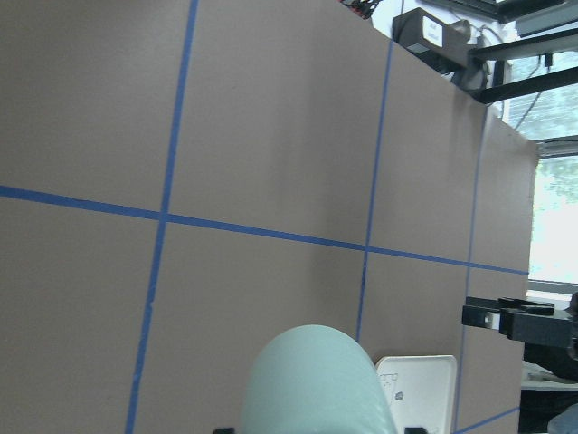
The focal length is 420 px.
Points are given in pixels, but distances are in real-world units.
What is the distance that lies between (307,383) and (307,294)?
1.682 feet

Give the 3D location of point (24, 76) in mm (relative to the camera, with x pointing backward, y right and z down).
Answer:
(-412, -260, -138)

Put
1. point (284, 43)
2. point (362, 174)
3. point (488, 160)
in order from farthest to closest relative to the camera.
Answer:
point (488, 160) → point (362, 174) → point (284, 43)

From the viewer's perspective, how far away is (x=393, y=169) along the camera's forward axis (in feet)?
2.656

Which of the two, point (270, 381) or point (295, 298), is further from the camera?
point (295, 298)

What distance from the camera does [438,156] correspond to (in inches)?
36.13

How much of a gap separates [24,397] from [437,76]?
0.905m

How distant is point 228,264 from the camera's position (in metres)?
0.566

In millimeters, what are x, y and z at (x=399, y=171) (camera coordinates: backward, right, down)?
(-823, 216, -89)

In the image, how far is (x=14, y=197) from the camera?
0.406m

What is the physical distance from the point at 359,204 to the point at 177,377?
412 mm

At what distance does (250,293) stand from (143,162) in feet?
0.749

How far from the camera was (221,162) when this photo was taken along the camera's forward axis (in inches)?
22.00

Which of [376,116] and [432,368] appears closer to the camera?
[376,116]

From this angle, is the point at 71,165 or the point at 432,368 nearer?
the point at 71,165

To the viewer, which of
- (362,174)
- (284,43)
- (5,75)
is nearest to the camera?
(5,75)

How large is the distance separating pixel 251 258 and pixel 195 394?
0.618 ft

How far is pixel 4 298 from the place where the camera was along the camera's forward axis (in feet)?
1.316

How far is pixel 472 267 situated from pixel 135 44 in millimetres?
891

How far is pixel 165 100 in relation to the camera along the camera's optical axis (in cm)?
50.6

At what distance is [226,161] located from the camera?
22.21 inches

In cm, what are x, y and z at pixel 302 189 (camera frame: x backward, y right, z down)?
(-65.5, 2.1, -4.2)

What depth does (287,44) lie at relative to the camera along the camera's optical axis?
63.3cm
